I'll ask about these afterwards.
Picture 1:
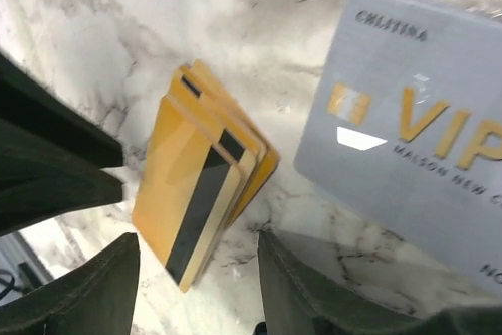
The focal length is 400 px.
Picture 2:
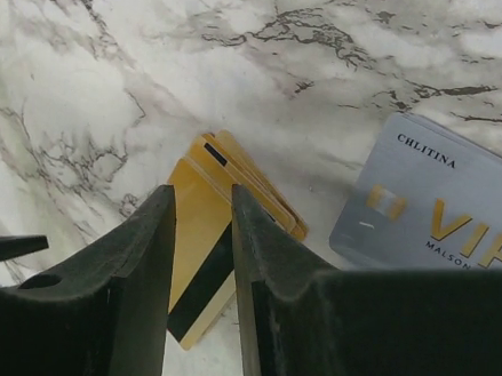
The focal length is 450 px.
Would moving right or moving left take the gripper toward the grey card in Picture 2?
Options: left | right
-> right
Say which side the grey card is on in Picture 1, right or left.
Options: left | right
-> right
